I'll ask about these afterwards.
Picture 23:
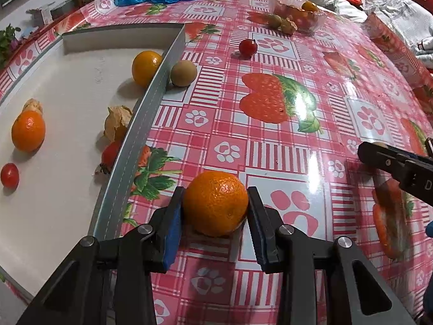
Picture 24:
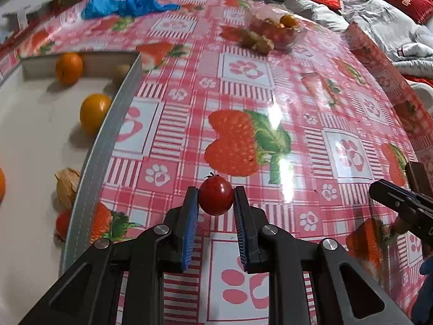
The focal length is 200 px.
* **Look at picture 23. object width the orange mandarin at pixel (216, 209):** 35 millimetres.
